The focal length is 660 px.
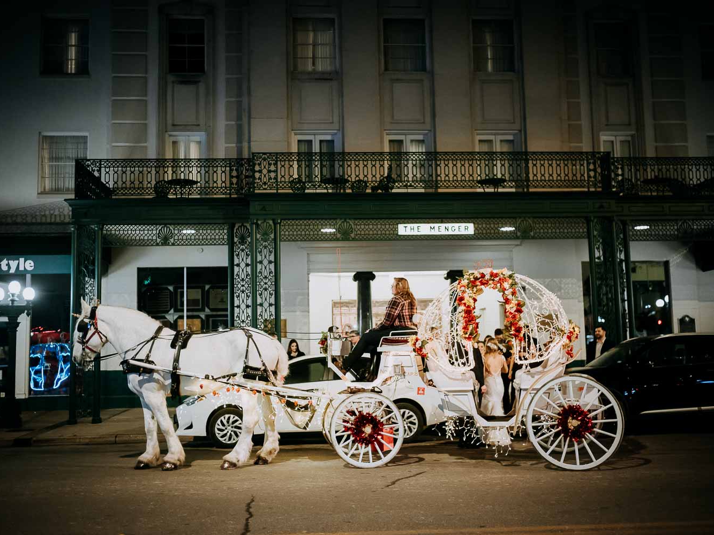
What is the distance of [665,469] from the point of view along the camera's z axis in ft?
26.4

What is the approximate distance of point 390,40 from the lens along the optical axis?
19047 mm

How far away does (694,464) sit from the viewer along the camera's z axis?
8392mm

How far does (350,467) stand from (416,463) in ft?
3.07

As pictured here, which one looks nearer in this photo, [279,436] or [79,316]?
[79,316]

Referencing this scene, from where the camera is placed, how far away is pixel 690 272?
19051 mm

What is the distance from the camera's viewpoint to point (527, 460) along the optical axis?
882 centimetres

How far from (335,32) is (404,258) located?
674 centimetres

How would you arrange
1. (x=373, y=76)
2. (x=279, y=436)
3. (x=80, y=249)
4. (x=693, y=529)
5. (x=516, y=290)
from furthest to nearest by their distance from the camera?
(x=373, y=76) → (x=80, y=249) → (x=279, y=436) → (x=516, y=290) → (x=693, y=529)

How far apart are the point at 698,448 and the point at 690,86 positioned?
13.5 meters

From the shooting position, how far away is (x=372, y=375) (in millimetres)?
9695

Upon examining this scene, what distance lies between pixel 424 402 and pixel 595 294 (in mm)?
6757

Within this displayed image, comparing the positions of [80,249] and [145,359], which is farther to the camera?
[80,249]

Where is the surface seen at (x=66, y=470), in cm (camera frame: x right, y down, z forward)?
(-399, 279, 905)

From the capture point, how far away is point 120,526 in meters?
6.05

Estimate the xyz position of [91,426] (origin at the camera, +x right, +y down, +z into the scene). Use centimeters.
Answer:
(-564, 339, 1404)

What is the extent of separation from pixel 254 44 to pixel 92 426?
35.2 feet

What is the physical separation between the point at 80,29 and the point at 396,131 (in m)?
9.38

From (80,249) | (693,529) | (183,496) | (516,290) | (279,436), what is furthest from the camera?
(80,249)

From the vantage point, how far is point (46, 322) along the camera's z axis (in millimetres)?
17465

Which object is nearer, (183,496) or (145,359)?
(183,496)

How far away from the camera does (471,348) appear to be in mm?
9071

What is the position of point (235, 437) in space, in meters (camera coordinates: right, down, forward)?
(-2.03, 2.84, 10.99)
